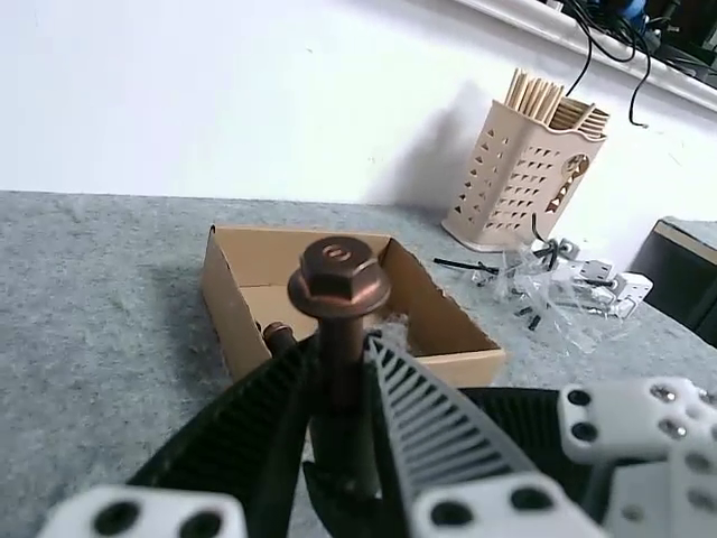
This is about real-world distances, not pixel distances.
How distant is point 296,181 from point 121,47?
0.674 ft

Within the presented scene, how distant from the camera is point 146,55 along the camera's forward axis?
39.7 centimetres

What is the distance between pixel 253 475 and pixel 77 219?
370 mm

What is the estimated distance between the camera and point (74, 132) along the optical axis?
398mm

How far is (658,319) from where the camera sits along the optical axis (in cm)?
57.6

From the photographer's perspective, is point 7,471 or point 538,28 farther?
point 538,28

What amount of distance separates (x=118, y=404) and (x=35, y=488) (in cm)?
5.4

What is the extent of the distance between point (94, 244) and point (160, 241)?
0.048 meters

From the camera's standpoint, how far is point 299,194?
551 millimetres

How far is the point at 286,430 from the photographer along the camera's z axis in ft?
0.318

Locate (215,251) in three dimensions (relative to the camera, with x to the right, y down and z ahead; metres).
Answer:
(-0.093, -0.012, 0.329)

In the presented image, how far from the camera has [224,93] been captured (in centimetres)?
44.7

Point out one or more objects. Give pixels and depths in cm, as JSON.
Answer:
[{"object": "bolt", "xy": [338, 281], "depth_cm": 10.2}]

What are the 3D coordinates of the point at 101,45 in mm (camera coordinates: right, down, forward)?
(-191, -167, 377)

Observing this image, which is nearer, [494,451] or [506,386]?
[494,451]

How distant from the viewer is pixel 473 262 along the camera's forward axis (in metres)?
0.557

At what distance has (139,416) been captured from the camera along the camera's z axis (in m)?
0.251

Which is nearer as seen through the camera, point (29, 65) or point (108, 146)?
point (29, 65)
